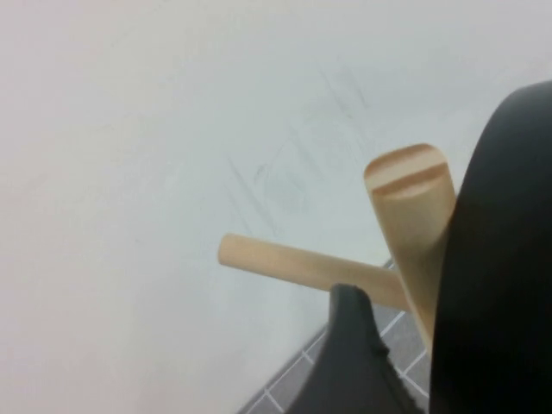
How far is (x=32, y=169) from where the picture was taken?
0.305 meters

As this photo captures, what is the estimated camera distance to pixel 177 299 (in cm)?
39.9

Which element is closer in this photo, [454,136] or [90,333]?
[90,333]

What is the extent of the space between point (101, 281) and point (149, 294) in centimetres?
3.9

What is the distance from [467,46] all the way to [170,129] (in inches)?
10.17

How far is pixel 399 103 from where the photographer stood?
0.419 m

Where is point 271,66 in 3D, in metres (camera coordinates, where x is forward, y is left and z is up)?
(0.354, -0.001, 0.100)

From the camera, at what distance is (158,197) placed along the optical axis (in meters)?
0.353

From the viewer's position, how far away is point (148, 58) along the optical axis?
1.025 ft

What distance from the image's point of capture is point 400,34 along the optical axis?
0.393m

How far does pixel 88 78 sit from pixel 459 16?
28.7 centimetres

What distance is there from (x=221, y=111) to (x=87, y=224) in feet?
0.373

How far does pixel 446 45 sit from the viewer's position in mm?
420

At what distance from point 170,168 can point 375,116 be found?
170mm

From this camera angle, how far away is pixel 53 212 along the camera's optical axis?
321 millimetres

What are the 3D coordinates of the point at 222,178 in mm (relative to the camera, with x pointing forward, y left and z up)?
(371, 34, 26)

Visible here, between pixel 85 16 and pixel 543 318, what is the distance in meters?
0.283

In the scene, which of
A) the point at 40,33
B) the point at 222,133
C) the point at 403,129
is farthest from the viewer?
the point at 403,129

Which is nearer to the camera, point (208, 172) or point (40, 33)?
point (40, 33)

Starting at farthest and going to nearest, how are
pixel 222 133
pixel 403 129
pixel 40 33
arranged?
pixel 403 129, pixel 222 133, pixel 40 33

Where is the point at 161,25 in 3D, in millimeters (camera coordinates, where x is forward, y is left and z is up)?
(309, 64, 111)

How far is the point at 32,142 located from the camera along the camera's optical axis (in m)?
0.299

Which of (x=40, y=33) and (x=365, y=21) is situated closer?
(x=40, y=33)
